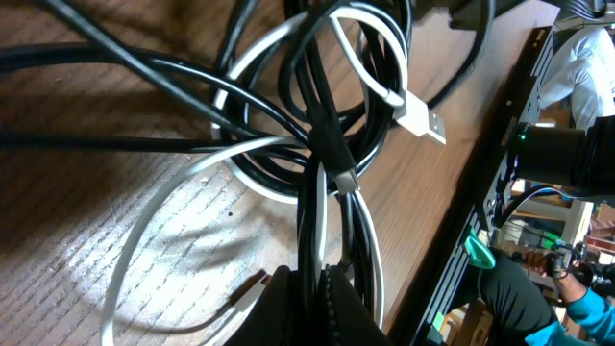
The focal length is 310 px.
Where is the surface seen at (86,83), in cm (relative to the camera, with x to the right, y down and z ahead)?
(-7.0, -2.9, 9.7)

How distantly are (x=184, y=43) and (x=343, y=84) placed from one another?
94mm

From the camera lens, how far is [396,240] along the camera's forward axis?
0.263m

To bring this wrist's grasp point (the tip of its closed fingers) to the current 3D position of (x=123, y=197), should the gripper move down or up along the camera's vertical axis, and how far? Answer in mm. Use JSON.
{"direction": "up", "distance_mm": 25}

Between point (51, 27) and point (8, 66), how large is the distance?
16mm

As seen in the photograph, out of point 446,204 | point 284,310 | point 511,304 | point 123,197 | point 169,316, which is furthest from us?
point 511,304

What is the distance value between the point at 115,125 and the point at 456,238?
1.018ft

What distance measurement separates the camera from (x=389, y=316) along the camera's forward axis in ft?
0.914

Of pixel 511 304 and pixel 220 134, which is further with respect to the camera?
pixel 511 304

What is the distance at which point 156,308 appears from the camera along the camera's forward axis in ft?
0.416

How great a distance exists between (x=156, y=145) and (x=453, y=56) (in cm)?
26.5

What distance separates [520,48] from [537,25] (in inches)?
3.16

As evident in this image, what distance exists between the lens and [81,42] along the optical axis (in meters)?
0.093

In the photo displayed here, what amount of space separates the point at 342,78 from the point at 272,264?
0.367 feet

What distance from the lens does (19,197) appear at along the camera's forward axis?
0.300ft

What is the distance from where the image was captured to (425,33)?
0.235m

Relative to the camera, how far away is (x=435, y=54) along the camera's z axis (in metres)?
0.252

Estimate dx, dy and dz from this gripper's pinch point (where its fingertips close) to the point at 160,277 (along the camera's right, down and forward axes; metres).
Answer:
(-0.059, 0.008, 0.031)

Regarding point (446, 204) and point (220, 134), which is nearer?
point (220, 134)

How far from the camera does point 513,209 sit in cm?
34.9

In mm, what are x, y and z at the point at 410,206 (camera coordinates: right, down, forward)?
(87, 28, 269)

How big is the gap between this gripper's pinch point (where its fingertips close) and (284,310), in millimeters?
28

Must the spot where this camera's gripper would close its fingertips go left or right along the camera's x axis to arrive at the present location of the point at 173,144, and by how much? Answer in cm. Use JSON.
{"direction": "left", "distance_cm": 4.6}

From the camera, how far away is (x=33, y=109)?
0.295 ft

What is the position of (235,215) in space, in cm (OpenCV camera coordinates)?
(-3.5, 2.0, 14.6)

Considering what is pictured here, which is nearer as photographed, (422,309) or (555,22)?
(422,309)

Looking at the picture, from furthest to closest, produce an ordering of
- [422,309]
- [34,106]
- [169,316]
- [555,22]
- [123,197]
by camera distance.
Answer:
[555,22] > [422,309] > [169,316] > [123,197] > [34,106]
